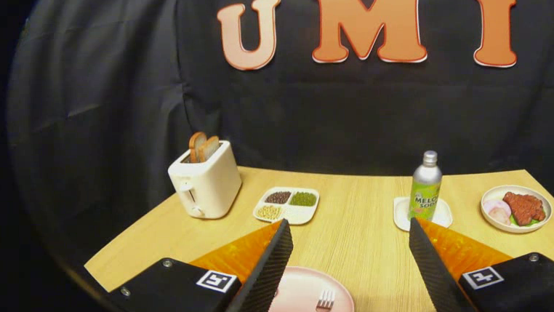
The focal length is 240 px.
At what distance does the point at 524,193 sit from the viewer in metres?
0.365

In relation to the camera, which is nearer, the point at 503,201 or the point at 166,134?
the point at 503,201

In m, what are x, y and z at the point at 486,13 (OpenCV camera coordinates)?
(0.562, -0.462, 0.353)

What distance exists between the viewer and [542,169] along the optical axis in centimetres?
46.9

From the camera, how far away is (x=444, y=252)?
0.286ft

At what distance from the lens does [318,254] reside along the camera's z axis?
45.2 centimetres

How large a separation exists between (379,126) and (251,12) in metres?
0.660

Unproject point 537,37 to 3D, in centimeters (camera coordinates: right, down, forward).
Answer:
(74.9, -39.5, 28.6)

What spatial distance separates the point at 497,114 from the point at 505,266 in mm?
768

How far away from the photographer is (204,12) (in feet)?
2.616

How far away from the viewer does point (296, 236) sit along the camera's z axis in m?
0.518

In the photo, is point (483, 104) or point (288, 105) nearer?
point (483, 104)

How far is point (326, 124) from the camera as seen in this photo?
80.1cm

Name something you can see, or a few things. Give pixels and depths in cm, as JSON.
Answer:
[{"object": "worktop", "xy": [359, 231], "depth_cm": 49.3}]

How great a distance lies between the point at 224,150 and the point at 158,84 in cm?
56.5

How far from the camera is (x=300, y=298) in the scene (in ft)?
1.127

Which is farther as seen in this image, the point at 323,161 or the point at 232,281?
the point at 323,161

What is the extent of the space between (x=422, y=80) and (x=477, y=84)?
18.3 centimetres
